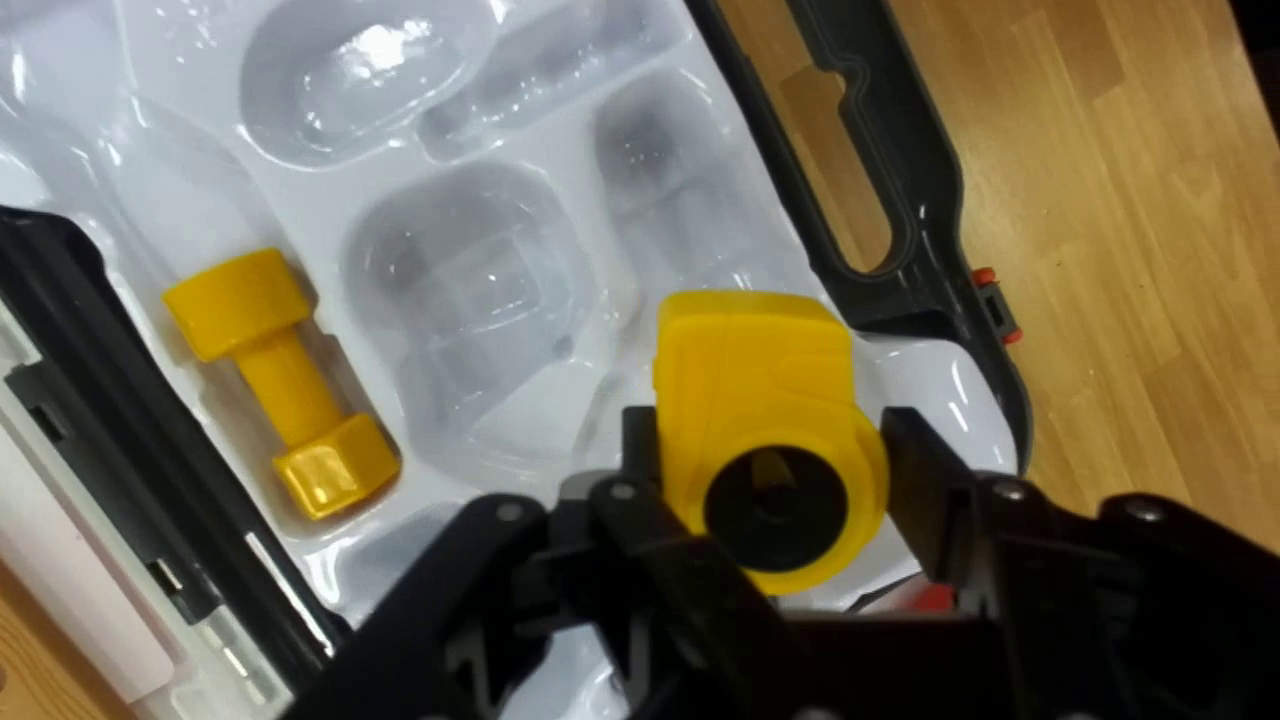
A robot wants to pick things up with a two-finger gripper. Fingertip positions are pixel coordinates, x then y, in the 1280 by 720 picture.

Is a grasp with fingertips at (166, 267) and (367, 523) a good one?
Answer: Yes

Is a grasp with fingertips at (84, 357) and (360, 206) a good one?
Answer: Yes

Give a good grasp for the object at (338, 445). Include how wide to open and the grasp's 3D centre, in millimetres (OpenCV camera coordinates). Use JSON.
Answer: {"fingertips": [[230, 218], [346, 542]], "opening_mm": 87, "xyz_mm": [-89, 6, 186]}

